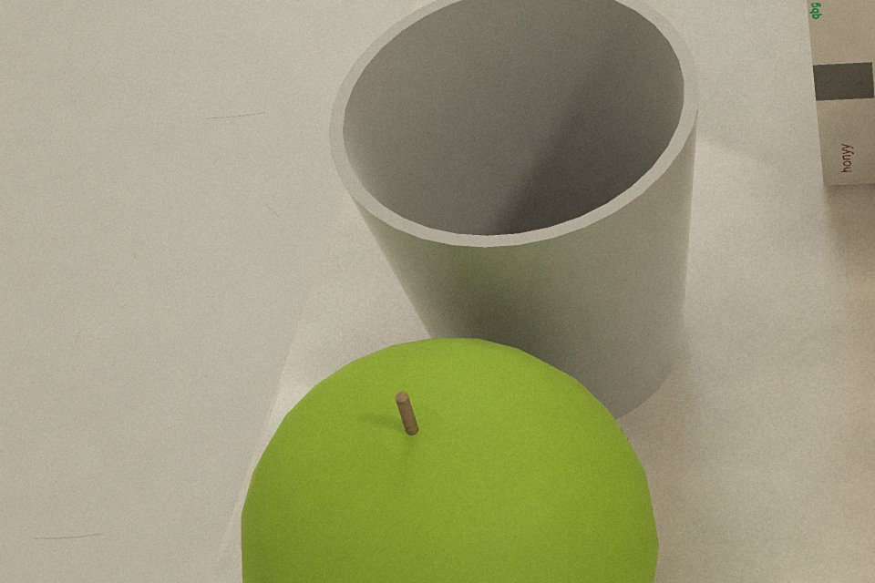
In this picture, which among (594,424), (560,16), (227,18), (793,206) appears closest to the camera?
(594,424)

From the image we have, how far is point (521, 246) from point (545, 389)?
0.031 metres

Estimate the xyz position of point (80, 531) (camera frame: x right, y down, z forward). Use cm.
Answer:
(-23.5, 15.8, 157.4)

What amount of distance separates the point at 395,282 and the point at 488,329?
0.077 m

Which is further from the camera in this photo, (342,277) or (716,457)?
(342,277)

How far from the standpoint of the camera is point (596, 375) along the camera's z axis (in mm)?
516

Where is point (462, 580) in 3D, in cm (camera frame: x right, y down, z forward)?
(0.5, 5.3, 43.3)

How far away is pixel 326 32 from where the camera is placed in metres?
1.846

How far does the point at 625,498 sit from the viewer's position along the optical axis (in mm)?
453

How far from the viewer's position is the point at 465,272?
481 mm

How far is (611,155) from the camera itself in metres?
0.540

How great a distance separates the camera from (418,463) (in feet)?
1.446

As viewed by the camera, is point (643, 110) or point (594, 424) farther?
point (643, 110)

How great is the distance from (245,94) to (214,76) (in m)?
0.036

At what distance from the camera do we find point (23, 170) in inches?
71.17

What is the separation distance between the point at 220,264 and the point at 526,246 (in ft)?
4.099

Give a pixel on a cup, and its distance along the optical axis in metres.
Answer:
[530,159], 0.547 metres

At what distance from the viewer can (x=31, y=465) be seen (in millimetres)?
1619
